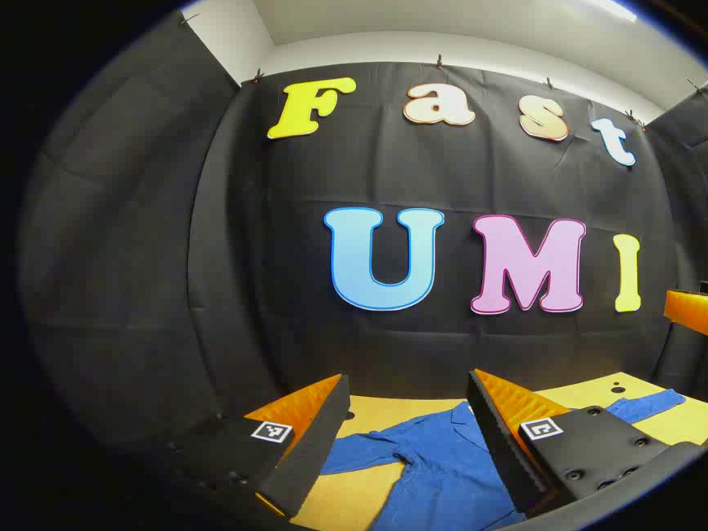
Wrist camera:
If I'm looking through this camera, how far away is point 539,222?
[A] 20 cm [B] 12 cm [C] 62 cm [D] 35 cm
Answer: C
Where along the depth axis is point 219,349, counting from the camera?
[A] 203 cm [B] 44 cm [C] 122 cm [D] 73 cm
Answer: D
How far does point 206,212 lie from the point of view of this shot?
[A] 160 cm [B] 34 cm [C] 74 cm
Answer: C
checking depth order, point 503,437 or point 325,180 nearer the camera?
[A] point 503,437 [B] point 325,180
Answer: A
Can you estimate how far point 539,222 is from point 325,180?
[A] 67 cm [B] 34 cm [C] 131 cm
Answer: A
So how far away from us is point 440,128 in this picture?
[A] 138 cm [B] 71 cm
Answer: B
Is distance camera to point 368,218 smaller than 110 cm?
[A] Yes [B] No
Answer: A
